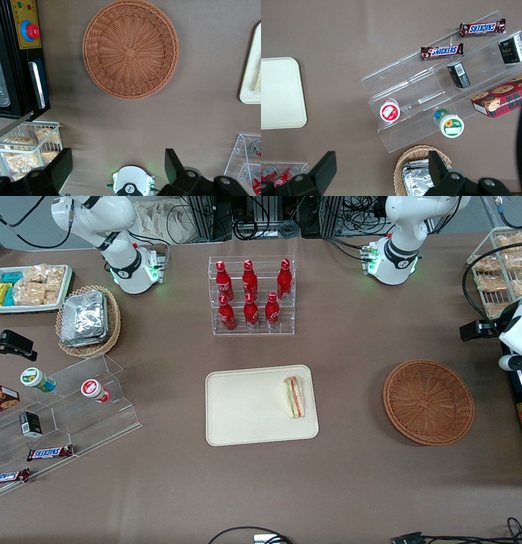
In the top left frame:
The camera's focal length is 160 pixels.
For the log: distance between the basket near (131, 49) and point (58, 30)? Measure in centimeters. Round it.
25 centimeters
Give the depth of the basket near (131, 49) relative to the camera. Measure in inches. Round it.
20 inches
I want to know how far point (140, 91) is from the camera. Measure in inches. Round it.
21 inches
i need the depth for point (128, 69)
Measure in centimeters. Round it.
54 centimeters
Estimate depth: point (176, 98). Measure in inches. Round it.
23 inches
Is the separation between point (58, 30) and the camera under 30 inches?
yes
